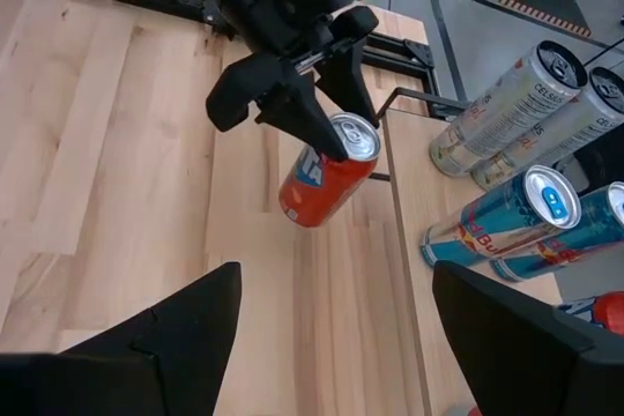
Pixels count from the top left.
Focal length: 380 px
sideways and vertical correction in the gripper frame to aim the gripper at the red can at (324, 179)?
5 mm right, 37 mm down
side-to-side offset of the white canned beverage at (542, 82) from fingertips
191 mm right
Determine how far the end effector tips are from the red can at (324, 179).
about 233 mm
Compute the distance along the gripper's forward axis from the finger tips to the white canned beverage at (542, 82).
about 241 mm
